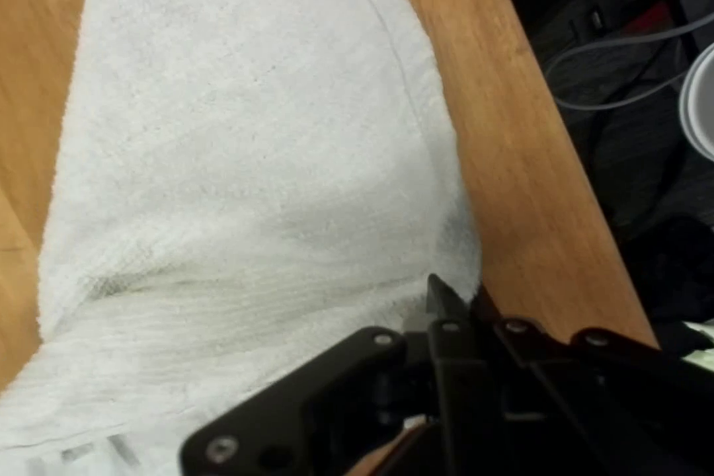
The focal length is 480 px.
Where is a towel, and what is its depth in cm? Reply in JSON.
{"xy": [258, 210], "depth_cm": 24.8}
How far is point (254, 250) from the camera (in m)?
0.247
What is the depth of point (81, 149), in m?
0.244
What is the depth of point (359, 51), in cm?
24.5
